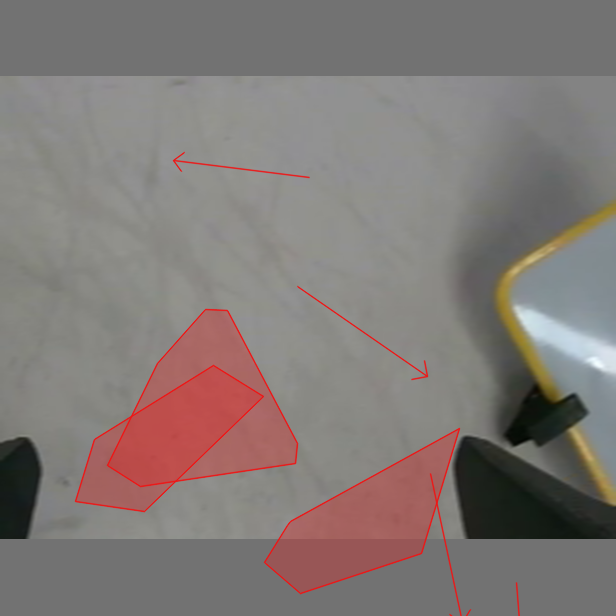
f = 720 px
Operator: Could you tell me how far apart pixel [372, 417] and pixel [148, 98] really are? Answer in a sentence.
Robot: It comes to 0.172 metres.
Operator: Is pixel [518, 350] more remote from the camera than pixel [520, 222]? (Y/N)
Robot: N
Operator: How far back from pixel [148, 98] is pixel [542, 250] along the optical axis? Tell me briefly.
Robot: Close to 0.064 metres.
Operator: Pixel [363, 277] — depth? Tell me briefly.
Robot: Looks like 0.355 metres.
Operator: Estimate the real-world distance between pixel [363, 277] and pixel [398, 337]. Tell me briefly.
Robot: Around 0.034 metres.
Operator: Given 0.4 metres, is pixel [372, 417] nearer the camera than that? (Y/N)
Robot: Y
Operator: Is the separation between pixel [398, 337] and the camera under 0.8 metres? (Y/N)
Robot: Y
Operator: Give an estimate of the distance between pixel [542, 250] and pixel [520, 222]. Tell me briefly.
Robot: Best guess: 0.076 metres.
